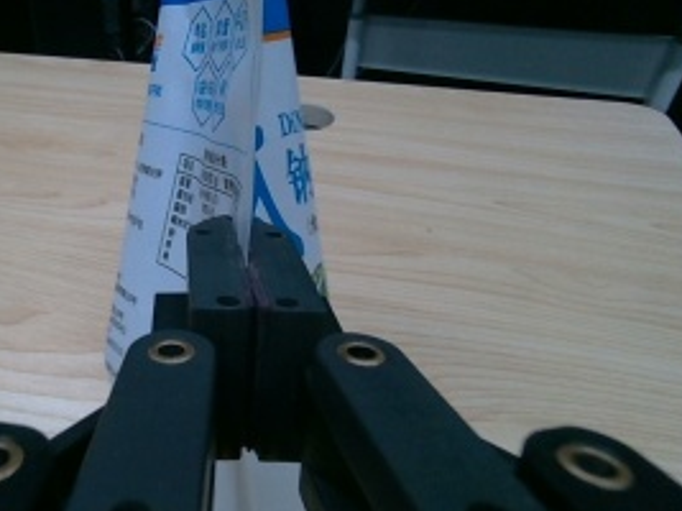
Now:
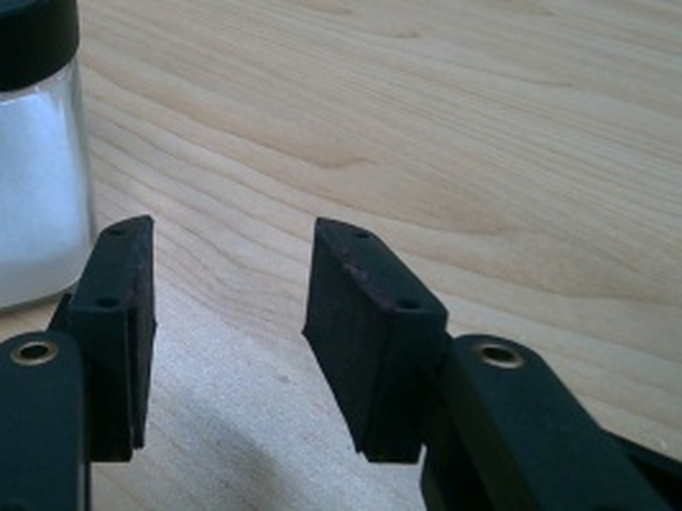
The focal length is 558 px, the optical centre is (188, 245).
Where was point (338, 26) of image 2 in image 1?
[45, 208]
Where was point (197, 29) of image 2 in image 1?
out of view
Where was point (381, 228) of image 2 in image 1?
[40, 362]
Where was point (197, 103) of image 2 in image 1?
out of view
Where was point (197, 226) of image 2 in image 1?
out of view
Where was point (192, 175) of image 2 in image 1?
out of view
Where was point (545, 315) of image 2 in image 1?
hidden
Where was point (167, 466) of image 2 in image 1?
out of view
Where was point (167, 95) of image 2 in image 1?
out of view
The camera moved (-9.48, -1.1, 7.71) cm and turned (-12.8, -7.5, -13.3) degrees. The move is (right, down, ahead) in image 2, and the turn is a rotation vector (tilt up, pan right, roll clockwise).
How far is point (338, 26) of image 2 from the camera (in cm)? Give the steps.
In image 1: (45, 208)
Lens distortion: small
Corrected for the turn = (45, 208) rotated by (12.8, 7.5, 13.3) degrees = (143, 57)
Shift in x = 143 - 338 = -195 px
Pixels from centre = 143 - 188 = -45 px
Depth = (focal length · move right - pixels from centre · move ahead) / shift = (558 · (-9.48) - (-45) · 7.71) / (-195) = (-5289.84 - (-346.95)) / (-195) = -4942.89 / (-195) = 25.3 cm
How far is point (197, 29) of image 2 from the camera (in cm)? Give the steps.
In image 1: out of view, so can't triangulate
Depth ≈ 24.6 cm
